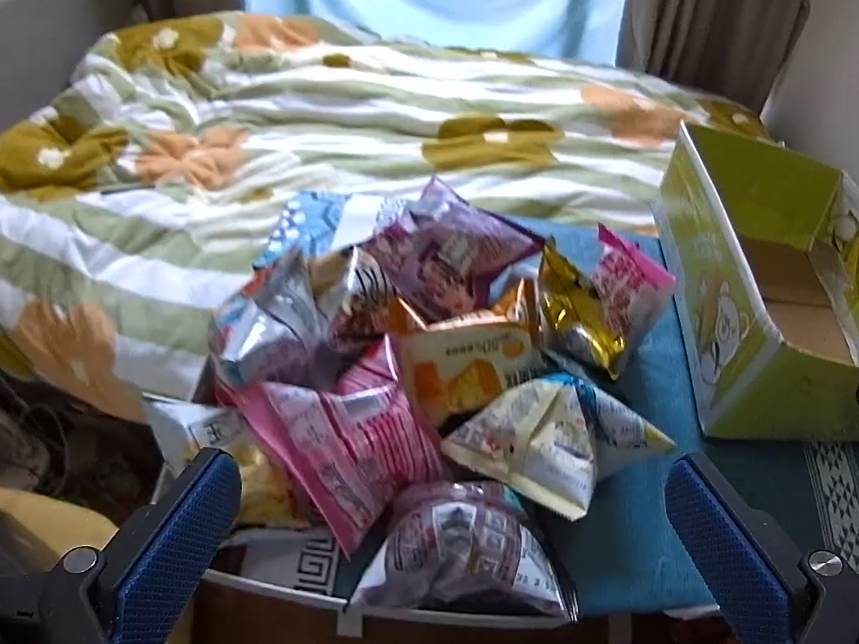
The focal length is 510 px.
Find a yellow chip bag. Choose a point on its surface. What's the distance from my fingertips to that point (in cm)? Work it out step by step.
Where the fingertips would meet: pixel (453, 444), depth ≈ 13.1 cm
Yellow chip bag: pixel (463, 362), depth ≈ 33.7 cm
Forward = object depth − fingertip depth = 33.7 − 13.1 = 20.6 cm
Right of the fingertips ≈ 0.6 cm
Down from the fingertips ≈ -0.1 cm
Distance = √(forward² + right² + down²) = √(20.6² + 0.6² + (-0.1)²) = 20.6 cm
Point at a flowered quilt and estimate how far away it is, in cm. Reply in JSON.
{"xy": [90, 240], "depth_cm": 66.9}
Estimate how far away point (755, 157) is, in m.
0.476
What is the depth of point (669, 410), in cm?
38.4
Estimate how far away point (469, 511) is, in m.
0.242
